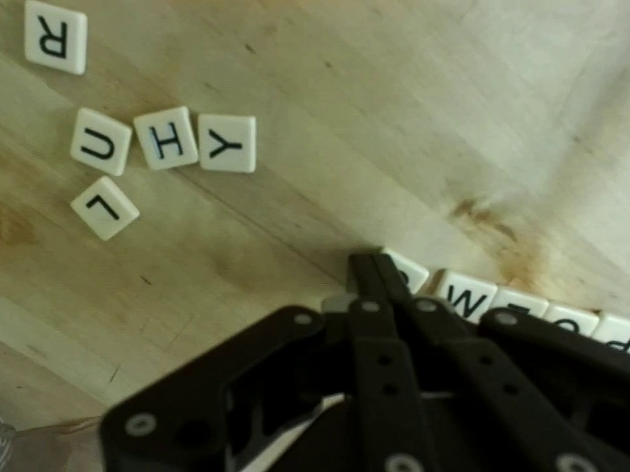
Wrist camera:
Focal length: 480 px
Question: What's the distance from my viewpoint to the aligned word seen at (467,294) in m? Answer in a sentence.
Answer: The camera is separated from the aligned word seen at (467,294) by 0.174 metres.

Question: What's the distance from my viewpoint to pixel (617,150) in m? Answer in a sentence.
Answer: From the viewpoint of this photo, pixel (617,150) is 0.155 metres away.

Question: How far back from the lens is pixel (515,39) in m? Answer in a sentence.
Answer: The photo places pixel (515,39) at a depth of 0.144 metres.

